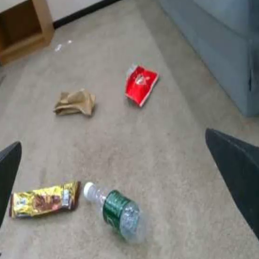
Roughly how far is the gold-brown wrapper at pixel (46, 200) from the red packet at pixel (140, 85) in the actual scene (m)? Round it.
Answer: approximately 0.44 m
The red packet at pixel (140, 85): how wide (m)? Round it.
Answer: approximately 0.09 m
